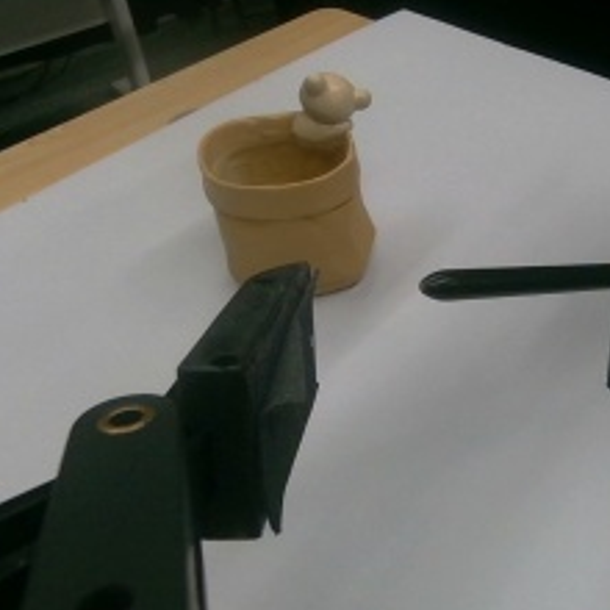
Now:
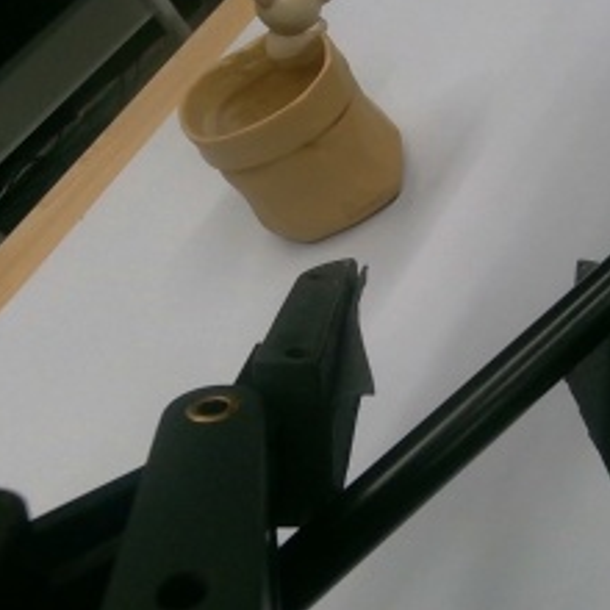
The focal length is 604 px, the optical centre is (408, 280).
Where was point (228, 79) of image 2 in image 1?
[246, 135]
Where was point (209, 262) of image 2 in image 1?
[158, 285]
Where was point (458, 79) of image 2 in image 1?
[428, 202]
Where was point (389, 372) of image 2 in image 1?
[317, 436]
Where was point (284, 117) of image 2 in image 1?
[300, 189]
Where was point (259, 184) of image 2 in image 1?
[249, 234]
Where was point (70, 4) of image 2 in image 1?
out of view
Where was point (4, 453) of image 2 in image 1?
out of view
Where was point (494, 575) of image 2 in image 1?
out of view
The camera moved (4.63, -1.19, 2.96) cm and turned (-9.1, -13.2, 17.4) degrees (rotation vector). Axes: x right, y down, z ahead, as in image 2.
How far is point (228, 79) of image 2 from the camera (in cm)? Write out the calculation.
Match in image 1: (246, 135)
Lens distortion: small
Corrected for the turn = (246, 135) rotated by (9.1, 13.2, -17.4) degrees = (333, 74)
Shift in x = 333 - 228 = 105 px
Pixels from centre = 333 - 408 = -75 px
Depth = (focal length * move right - pixels from centre * move ahead) / shift = (604 * 4.63 - (-75) * 2.96) / 105 = (2796.52 - (-222)) / 105 = 3018.52 / 105 = 28.7 cm
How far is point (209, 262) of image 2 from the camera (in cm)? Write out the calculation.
Match in image 1: (158, 285)
Lens distortion: small
Corrected for the turn = (158, 285) rotated by (9.1, 13.2, -17.4) degrees = (305, 242)
Shift in x = 305 - 209 = 96 px
Pixels from centre = 305 - 408 = -103 px
Depth = (focal length * move right - pixels from centre * move ahead) / shift = (604 * 4.63 - (-103) * 2.96) / 96 = (2796.52 - (-304.88)) / 96 = 3101.4 / 96 = 32.3 cm
